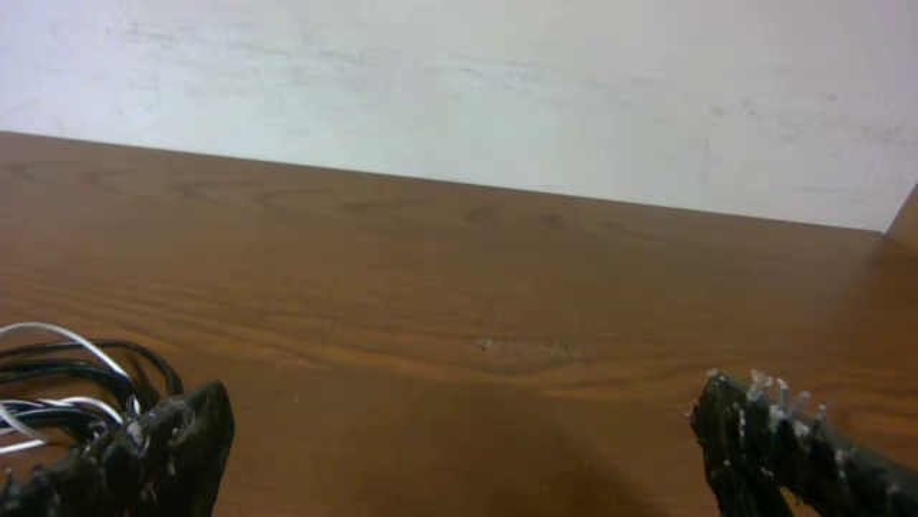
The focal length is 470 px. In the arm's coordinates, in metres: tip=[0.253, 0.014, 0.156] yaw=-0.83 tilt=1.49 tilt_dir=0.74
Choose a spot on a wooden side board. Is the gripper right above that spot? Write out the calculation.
Wooden side board: pixel (461, 336)
Spot straight below the gripper: below the picture
Error right in the picture ≈ 0.015 m
Error up in the picture ≈ 0.219 m
Picture right, in the arm's axes = (cos(yaw), sin(yaw)) = (cos(-0.83), sin(-0.83)) = (0.675, -0.738)
Picture up, in the arm's axes = (-sin(yaw), cos(yaw)) = (0.738, 0.675)
Move = error right × picture right + error up × picture up = 0.015 × (0.675, -0.738) + 0.219 × (0.738, 0.675) = (0.172, 0.137) m
Goal = tip + move = (0.253, 0.014) + (0.172, 0.137) = (0.425, 0.151) m
Distance to move = √(0.172² + 0.137²) = 0.220 m
Lined up (within 0.02 m)? 0.220 ≥ 0.02, so no
